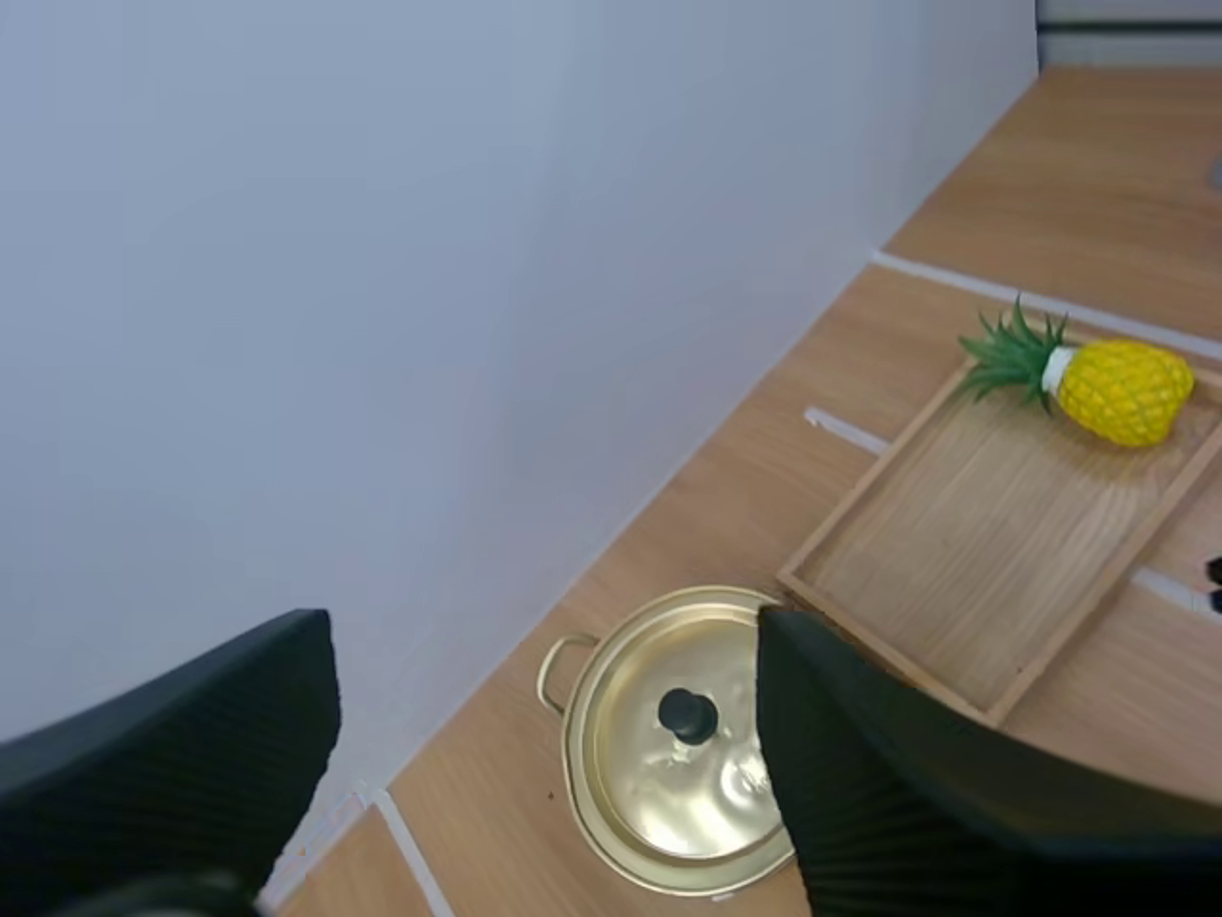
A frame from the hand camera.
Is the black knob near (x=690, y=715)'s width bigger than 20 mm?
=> Yes.
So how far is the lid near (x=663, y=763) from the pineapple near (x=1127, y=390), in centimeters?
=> Close to 34.1 cm.
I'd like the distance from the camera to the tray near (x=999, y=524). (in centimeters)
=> Close to 47.1 cm.
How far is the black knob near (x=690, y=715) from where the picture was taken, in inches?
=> Roughly 15.6 in from the viewpoint.
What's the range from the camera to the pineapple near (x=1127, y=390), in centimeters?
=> Somewhere near 42.7 cm.
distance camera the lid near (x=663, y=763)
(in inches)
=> About 16.3 in from the camera.
